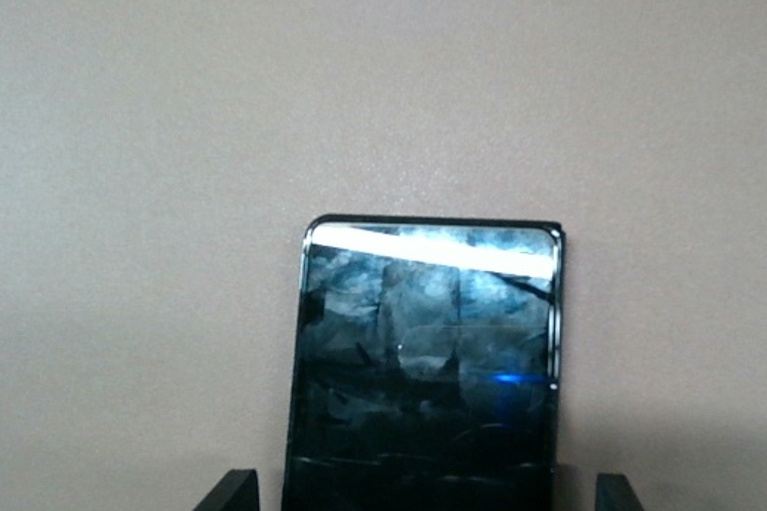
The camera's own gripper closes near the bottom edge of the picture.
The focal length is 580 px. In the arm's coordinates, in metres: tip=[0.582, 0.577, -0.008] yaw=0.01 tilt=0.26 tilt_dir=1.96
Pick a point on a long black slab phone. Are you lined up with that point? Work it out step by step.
Long black slab phone: at (422, 411)
Where the gripper would land: (432, 487)
Gap right in the image ≈ -0.001 m
Gap up in the image ≈ 0.022 m
Image right, in the arm's axes = (cos(yaw), sin(yaw)) = (cos(0.01), sin(0.01)) = (1.000, 0.010)
Image up, in the arm's axes = (-sin(yaw), cos(yaw)) = (-0.010, 1.000)
Move = gap right × image right + gap up × image up = -0.001 × (1.000, 0.010) + 0.022 × (-0.010, 1.000) = (-0.001, 0.022) m
Goal = tip + move = (0.582, 0.577) + (-0.001, 0.022) = (0.581, 0.599) m
Distance to move = √((-0.001)² + 0.022²) = 0.022 m
Lined up (within 0.02 m)? 0.022 ≥ 0.02, so no
